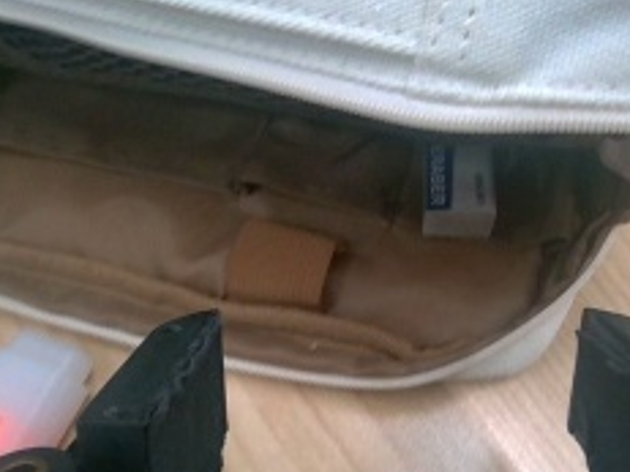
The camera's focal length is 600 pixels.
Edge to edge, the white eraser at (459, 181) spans 2 centimetres.
